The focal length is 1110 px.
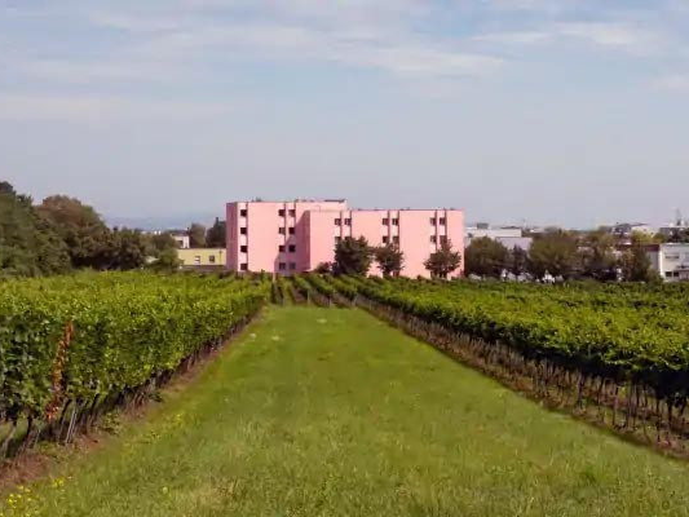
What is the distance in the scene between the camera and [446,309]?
5590cm

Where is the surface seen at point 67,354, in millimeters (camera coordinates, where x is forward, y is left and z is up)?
(20181, 5072, -1766)

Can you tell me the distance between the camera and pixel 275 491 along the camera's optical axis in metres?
15.2

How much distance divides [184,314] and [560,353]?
11.9 m

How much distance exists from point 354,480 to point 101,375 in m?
8.06

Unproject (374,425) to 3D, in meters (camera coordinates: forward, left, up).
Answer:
(23.69, -0.63, -3.58)

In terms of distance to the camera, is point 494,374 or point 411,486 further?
point 494,374

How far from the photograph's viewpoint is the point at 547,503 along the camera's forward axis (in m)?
14.9

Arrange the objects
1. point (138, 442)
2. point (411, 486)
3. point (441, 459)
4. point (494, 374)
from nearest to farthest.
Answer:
1. point (411, 486)
2. point (441, 459)
3. point (138, 442)
4. point (494, 374)

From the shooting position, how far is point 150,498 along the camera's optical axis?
48.4ft

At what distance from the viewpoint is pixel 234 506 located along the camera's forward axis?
46.6ft

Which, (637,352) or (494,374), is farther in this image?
(494,374)

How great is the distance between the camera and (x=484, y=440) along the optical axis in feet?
72.1

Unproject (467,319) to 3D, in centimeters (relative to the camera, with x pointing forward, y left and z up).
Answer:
(5050, -559, -280)

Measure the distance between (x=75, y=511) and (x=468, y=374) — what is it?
29315 mm

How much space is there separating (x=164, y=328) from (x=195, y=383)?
7.25 m

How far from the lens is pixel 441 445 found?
21.0 metres

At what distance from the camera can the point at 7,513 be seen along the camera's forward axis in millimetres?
14055

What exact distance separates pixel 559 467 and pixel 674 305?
53.5 meters

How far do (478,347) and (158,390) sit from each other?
20.7 m

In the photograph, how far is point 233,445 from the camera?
19.9 m

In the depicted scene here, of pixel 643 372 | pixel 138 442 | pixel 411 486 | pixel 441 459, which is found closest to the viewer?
pixel 411 486

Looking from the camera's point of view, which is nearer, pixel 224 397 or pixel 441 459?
pixel 441 459
